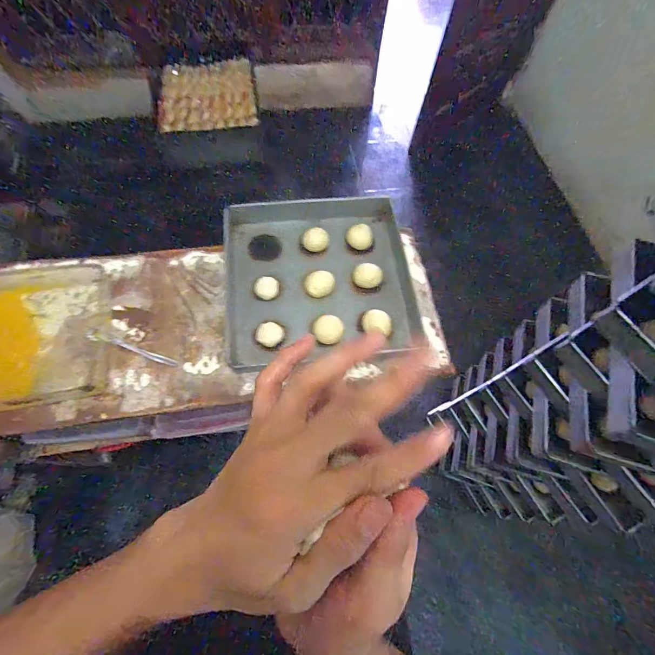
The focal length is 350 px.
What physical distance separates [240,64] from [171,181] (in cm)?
83.8

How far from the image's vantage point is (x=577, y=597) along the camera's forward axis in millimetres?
738

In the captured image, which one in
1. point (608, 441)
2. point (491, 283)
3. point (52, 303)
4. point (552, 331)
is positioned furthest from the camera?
point (491, 283)

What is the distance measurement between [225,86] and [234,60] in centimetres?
17.6

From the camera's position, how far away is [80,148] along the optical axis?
1130mm

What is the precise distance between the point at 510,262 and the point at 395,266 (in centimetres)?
47.5

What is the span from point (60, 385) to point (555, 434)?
108.2 cm

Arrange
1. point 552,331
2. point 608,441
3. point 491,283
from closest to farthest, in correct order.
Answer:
point 608,441, point 552,331, point 491,283

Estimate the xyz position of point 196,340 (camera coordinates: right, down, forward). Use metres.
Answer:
(-0.291, 0.029, 0.781)

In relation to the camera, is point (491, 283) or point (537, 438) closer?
point (537, 438)

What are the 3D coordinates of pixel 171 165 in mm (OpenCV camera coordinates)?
(-664, -689, 1491)

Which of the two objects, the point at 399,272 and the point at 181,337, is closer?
the point at 181,337

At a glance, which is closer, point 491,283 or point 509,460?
point 509,460

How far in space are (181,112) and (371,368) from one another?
5.329ft

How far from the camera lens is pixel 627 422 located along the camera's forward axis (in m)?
0.624

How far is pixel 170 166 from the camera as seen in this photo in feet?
4.862

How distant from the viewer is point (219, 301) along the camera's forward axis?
828 millimetres

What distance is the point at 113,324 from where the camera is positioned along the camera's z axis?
0.767 metres

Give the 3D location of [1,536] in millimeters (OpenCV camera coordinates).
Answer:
(-711, 456, 765)

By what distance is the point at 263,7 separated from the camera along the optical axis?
5.704 ft

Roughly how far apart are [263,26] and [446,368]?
201.2 cm

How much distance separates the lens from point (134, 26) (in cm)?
150.9

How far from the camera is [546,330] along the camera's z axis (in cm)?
90.2
